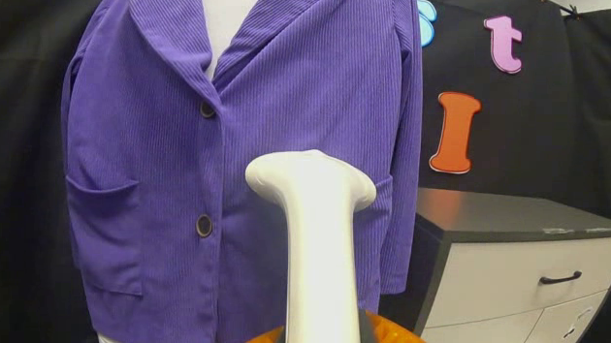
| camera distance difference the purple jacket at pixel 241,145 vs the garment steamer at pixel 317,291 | 0.191 m |
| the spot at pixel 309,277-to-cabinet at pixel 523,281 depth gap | 0.256 m |
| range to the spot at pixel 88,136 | 0.308 m |
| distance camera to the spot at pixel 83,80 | 0.303 m |
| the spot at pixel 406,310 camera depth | 0.400 m |
